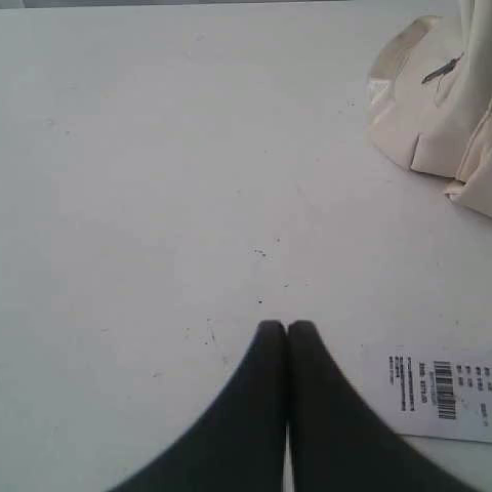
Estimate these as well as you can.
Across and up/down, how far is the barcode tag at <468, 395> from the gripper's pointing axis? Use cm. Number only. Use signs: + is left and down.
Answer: -8.9, 9.1
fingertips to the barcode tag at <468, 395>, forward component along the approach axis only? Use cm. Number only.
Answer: 9.9
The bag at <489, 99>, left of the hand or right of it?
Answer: right
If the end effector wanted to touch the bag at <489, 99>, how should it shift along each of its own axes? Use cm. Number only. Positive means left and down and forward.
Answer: -12.6, -3.4, 21.6
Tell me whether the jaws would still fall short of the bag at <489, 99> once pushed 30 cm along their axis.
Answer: No.
